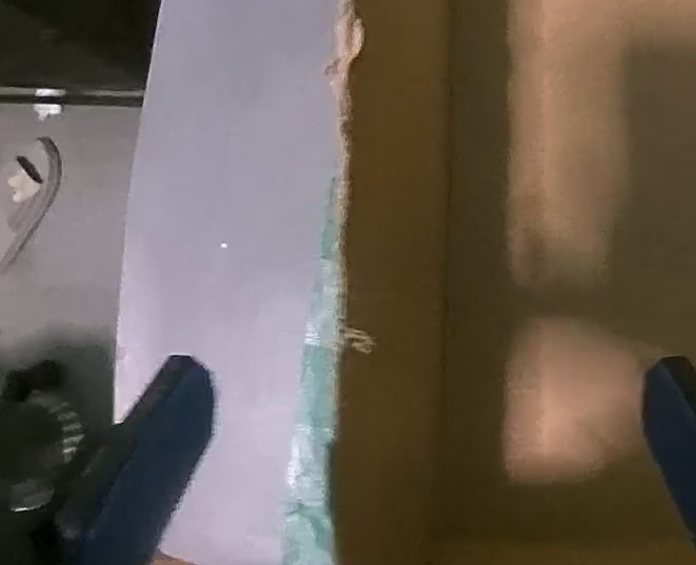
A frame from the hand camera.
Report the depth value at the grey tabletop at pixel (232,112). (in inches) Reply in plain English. The grey tabletop at pixel (232,112) appears at a camera distance of 9.5 in.
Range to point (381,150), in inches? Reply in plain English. Point (381,150) has a depth from the camera of 5.1 in.
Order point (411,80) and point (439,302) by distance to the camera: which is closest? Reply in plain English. Of point (439,302) and point (411,80), the one nearer the lens is point (411,80).
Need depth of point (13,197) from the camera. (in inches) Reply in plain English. The range from the camera to point (13,197) is 44.0 in.
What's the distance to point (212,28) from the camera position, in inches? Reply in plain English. Measured from the camera, point (212,28) is 9.6 in away.
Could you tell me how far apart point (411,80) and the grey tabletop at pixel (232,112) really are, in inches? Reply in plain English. Measured point to point, point (411,80) and the grey tabletop at pixel (232,112) are 4.2 in apart.
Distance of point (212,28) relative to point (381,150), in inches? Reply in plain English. Straight-line distance, point (381,150) to point (212,28): 6.0 in.
